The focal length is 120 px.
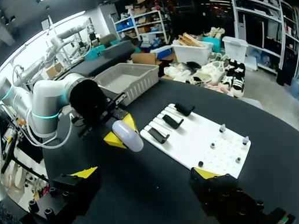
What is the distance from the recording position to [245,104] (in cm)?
35.5

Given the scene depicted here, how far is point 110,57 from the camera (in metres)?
1.301

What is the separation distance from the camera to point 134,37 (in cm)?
380.2

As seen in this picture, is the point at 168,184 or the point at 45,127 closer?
the point at 168,184

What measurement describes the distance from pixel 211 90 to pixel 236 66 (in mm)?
835

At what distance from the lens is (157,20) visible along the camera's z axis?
9.206ft

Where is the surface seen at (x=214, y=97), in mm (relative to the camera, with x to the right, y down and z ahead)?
(249, -59, 417)

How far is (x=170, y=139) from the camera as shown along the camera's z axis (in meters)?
0.325

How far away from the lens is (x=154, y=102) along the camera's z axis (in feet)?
1.560

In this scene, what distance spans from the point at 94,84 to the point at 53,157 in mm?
427

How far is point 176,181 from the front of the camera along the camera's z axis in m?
0.244

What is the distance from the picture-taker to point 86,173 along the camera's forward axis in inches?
3.04

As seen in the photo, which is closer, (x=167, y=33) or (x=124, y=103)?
(x=124, y=103)

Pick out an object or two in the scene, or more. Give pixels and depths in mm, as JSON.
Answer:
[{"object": "case", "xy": [127, 135], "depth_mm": 167}, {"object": "board", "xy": [201, 135], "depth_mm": 306}]

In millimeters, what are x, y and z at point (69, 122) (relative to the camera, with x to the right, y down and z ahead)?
(-410, 46, 536)

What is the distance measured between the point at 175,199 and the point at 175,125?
19.3 cm

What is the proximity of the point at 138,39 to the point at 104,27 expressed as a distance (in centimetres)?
160.2

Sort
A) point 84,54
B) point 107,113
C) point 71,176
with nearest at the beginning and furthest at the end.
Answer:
1. point 71,176
2. point 107,113
3. point 84,54
